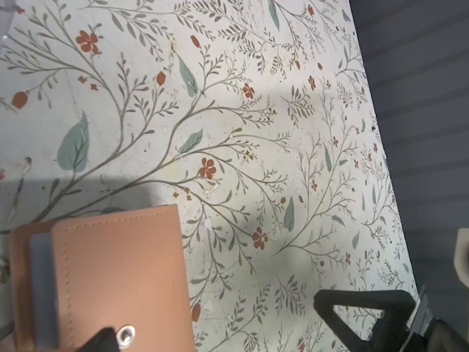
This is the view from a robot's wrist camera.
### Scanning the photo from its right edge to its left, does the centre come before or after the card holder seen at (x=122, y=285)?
before

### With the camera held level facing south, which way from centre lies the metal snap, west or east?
east

